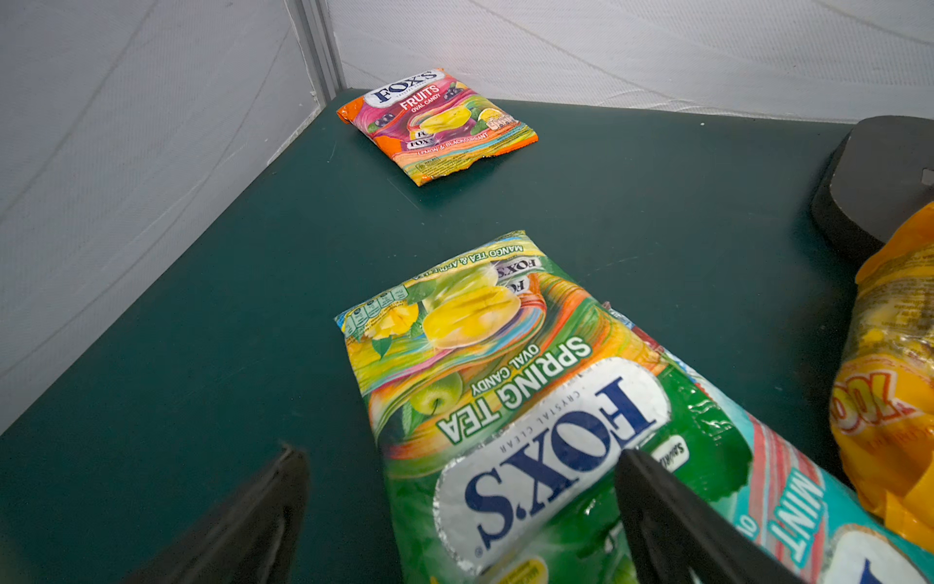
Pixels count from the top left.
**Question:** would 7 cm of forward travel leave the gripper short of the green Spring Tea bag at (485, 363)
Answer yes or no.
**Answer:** No.

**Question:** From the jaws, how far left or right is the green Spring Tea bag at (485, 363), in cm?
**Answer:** Right: 1.0 cm.

